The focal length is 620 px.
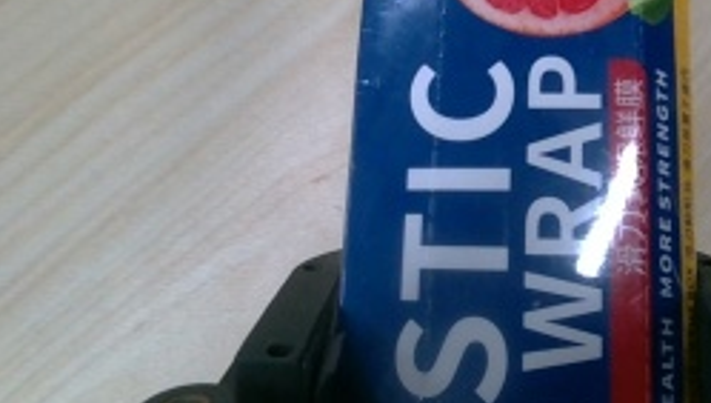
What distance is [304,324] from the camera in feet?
0.260

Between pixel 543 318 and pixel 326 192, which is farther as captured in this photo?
pixel 326 192

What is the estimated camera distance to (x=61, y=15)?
0.164 m

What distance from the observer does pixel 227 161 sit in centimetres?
15.9

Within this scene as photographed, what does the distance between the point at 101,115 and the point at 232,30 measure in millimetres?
38

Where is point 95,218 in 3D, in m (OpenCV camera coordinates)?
(-0.061, 0.005, 0.158)

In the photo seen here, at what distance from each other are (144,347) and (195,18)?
0.266ft

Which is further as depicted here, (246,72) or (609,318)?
(246,72)

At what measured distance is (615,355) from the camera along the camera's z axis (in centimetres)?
7.4

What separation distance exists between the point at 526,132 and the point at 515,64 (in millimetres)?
11

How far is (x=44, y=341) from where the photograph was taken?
15.5 cm

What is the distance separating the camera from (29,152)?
0.161 metres

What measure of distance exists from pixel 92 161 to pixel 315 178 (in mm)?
53

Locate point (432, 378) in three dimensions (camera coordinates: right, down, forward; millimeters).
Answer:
(10, 23, 79)

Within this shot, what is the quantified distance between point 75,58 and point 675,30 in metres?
0.136

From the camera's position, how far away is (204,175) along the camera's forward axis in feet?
0.522

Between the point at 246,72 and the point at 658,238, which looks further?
the point at 246,72

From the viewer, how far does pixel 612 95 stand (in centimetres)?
8.5

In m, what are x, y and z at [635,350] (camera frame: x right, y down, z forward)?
(0.036, 0.019, 0.074)

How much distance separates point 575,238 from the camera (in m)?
0.079

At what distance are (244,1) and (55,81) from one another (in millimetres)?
49
